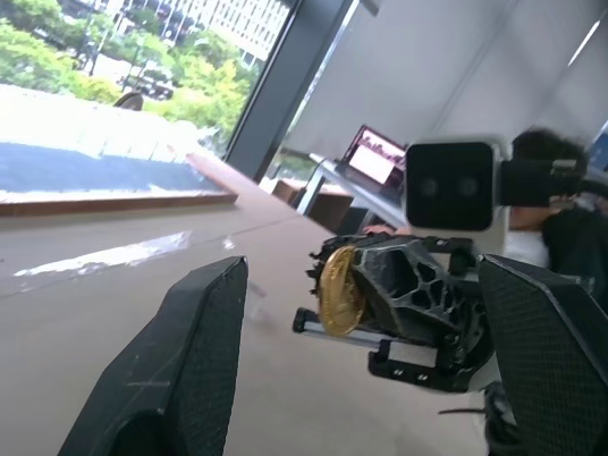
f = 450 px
Which of the spot at <236, 182> and the spot at <337, 322> is the camera farther from?
the spot at <236, 182>
Which is nearer to the camera, would you say: the spot at <58, 293> or the spot at <448, 266>?
the spot at <448, 266>
Tell me if the spot at <547, 199> is nearer to the camera than 18 inches. (yes/no)
yes
Does the camera see the spot at <584, 356> from a shorter distance than the spot at <393, 328>? (yes/no)
yes
How much is the distance from the spot at <584, 356> to the spot at <337, 322> (inches)?
2.8 inches
If I drew a straight line from the spot at <393, 328> to the spot at <58, 293>, how long would it be (inches)?
11.6 inches
Distance from the spot at <547, 199> to the spot at <236, 182> (inches)?
29.3 inches
